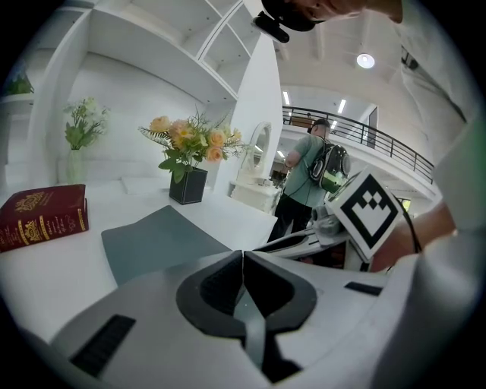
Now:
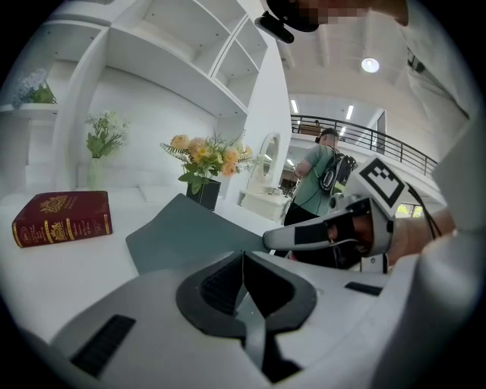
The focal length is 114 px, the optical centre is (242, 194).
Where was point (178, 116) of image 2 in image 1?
[163, 102]
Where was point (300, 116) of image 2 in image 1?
[291, 108]
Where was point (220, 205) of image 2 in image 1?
[208, 197]
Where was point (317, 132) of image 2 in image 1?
[308, 124]
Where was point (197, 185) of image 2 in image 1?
[180, 172]
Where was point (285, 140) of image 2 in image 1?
[276, 130]
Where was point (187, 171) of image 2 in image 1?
[169, 157]
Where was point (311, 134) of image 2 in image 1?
[303, 126]
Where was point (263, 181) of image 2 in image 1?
[253, 172]
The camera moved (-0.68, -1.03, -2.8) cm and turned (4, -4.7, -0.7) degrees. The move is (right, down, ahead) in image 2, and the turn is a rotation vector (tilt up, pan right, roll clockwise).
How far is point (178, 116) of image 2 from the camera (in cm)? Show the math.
Match in image 1: (163, 102)
Lens distortion: too large to triangulate
Estimated depth ≈ 49.8 cm
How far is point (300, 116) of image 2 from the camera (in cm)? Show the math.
Match in image 1: (291, 108)
Lens distortion: too large to triangulate
Estimated depth ≈ 367.8 cm
